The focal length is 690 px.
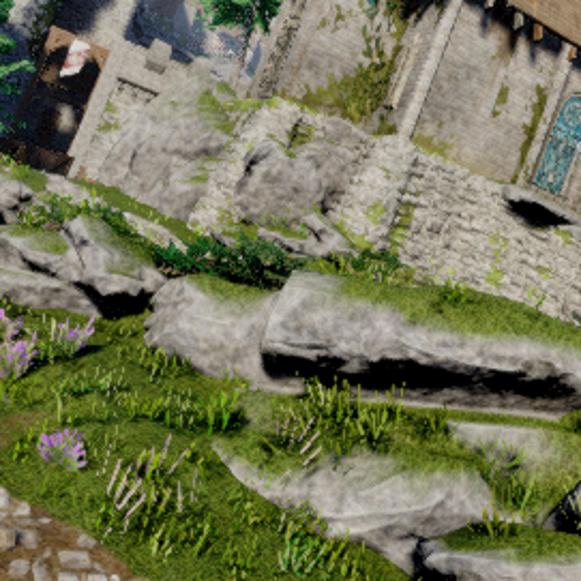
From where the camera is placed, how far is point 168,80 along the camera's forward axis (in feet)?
164

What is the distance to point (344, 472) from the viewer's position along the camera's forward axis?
1064 centimetres

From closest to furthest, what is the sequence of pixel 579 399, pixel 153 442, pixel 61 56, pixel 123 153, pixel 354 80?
pixel 153 442
pixel 579 399
pixel 354 80
pixel 123 153
pixel 61 56

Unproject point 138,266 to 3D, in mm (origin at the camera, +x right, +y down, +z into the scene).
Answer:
(-3013, -597, 14854)

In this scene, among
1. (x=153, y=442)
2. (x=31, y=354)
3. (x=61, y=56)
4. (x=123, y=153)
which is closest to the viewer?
(x=153, y=442)

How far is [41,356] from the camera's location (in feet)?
40.8

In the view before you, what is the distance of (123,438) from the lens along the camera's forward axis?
10517 mm

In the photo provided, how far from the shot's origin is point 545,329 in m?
11.6

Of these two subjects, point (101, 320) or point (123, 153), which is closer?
point (101, 320)

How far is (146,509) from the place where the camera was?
9499 mm

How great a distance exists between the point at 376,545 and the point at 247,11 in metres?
29.0

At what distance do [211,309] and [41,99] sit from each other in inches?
1818

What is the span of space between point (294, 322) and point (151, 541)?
444 centimetres

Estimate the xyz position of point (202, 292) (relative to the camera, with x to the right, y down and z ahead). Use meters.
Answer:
(-1.62, -0.06, 13.95)

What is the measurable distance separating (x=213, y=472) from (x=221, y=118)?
65.2ft

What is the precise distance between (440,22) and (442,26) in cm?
22

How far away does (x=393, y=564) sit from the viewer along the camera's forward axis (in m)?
10.3

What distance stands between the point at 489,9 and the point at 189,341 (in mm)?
14906

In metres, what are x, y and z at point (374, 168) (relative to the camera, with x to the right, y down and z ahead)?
(2.64, -3.87, 21.01)

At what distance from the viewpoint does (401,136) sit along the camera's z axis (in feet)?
70.7

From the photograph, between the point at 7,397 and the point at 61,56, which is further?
the point at 61,56

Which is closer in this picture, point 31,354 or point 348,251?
point 31,354

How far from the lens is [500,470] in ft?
33.5
